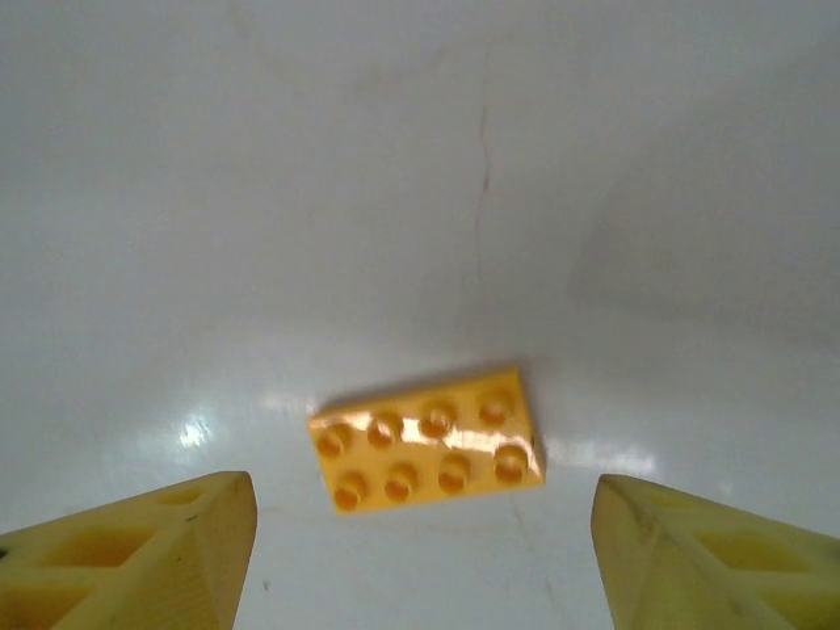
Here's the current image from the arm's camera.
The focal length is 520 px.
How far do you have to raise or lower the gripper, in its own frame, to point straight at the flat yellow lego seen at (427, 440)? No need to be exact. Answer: Move the gripper 2 centimetres down.
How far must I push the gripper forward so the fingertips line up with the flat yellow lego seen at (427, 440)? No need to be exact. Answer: The flat yellow lego seen at (427, 440): 4 centimetres.
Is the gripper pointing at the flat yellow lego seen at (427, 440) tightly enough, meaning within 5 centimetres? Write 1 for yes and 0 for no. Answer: 1
